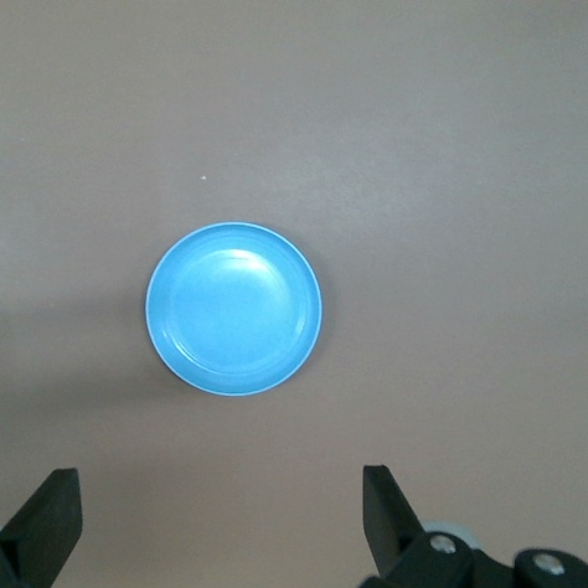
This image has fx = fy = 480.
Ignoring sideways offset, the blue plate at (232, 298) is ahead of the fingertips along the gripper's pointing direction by 39.4 cm.
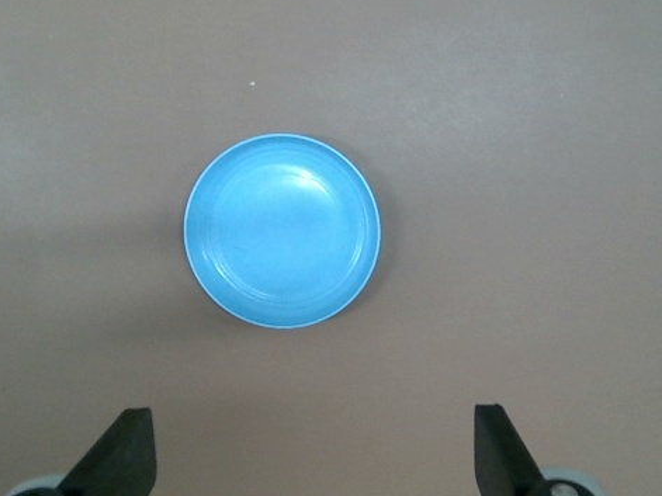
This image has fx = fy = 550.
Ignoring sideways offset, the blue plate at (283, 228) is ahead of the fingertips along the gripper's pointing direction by 40.0 cm.
